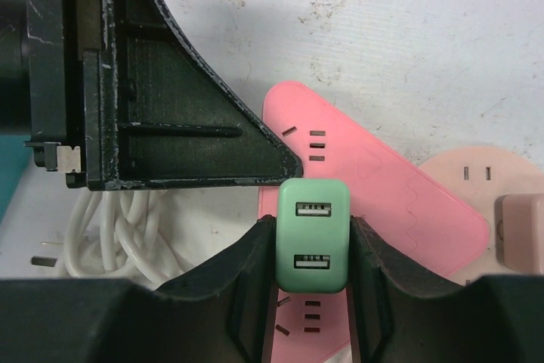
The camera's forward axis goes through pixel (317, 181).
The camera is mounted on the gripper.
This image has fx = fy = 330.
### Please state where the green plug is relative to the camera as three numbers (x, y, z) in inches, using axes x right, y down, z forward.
(-0.1, 0.5, 4.5)

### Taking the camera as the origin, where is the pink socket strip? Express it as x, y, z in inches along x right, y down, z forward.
(2.0, 0.7, 6.3)

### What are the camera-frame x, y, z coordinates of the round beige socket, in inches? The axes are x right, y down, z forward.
(3.9, -0.2, 7.6)

